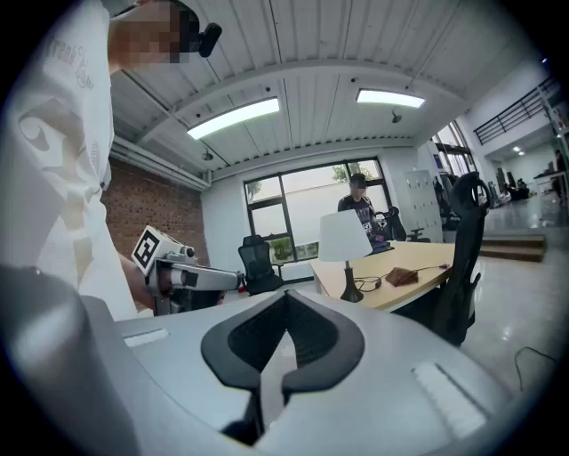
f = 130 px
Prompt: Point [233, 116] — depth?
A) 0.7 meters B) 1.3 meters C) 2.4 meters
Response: B) 1.3 meters

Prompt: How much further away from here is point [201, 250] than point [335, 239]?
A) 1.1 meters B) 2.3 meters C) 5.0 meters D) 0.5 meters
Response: B) 2.3 meters

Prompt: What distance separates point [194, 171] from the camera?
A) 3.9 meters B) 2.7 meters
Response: B) 2.7 meters

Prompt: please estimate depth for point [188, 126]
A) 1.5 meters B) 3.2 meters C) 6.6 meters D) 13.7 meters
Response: A) 1.5 meters

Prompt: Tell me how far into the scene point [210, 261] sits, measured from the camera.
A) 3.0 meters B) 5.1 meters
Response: A) 3.0 meters

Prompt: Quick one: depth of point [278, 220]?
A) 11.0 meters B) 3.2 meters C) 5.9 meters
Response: B) 3.2 meters

